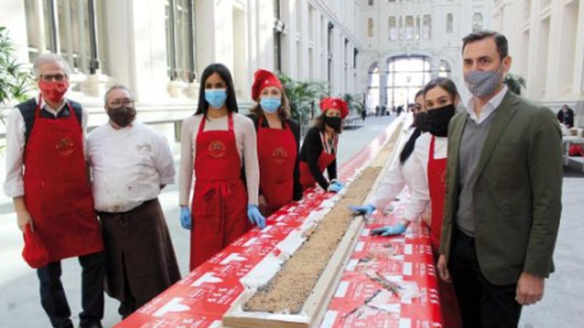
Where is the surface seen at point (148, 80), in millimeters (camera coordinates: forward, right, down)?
(8562, -2688, -1566)

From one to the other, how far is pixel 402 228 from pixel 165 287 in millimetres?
1449

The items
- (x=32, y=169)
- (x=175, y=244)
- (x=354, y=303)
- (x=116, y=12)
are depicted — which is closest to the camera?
(x=354, y=303)

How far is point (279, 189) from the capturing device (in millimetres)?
3186

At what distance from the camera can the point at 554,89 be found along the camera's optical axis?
55.2 ft

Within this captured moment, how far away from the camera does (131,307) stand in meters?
2.77

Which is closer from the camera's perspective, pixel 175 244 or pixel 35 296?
pixel 35 296

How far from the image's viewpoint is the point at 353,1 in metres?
37.8

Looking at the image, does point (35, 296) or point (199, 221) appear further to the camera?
point (35, 296)

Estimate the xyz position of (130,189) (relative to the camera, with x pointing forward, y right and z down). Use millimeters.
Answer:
(2566, -908, 146)

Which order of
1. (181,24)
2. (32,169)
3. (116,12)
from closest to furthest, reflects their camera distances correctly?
(32,169) → (116,12) → (181,24)

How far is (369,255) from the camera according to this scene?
6.82ft

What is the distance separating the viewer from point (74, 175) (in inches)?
97.3

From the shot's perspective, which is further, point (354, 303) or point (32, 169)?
point (32, 169)

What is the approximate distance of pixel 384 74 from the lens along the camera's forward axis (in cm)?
4084

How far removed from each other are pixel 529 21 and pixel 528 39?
67.1 inches

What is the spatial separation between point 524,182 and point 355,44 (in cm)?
3769

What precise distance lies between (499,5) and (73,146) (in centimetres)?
2960

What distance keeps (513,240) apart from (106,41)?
26.3 feet

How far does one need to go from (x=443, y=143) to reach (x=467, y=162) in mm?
485

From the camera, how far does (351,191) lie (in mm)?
3459

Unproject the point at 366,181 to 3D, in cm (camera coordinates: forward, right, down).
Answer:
(388, 63, 15)

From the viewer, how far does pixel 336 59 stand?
97.6 ft
